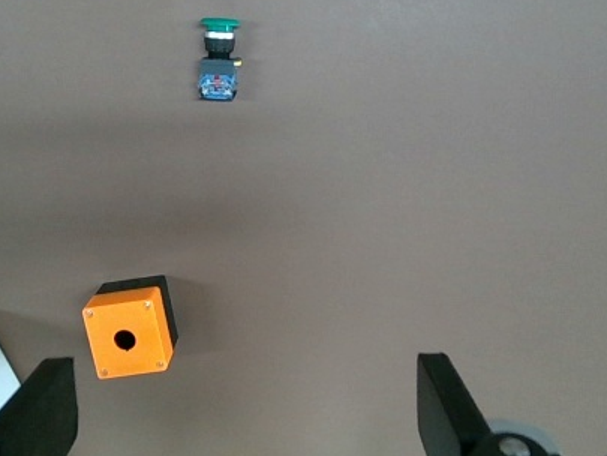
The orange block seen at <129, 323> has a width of 0.09 m.
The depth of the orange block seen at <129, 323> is 0.57 m.
